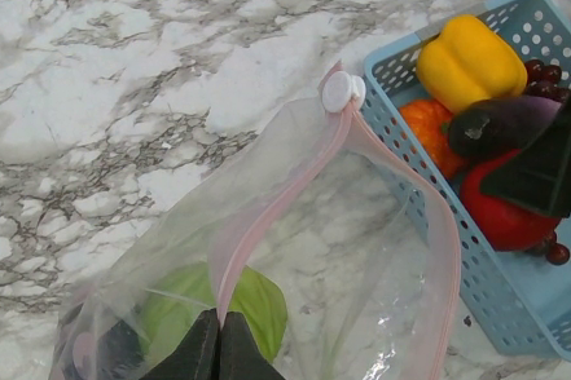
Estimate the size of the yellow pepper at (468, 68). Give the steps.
Real span: about 7.2 cm
Edge pixels: (437, 37), (496, 97)
Apparent span = sqrt((496 - 437)^2 + (97 - 37)^2) = 84 px
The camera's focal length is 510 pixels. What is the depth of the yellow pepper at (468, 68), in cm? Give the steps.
Depth = focal length * real span / apparent span = 510 * 7.2 / 84 = 43.7 cm
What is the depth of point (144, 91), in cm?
48.3
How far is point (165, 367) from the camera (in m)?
0.098
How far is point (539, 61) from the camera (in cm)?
47.4
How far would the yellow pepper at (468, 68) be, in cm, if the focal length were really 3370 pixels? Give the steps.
Depth = focal length * real span / apparent span = 3370 * 7.2 / 84 = 288.9 cm
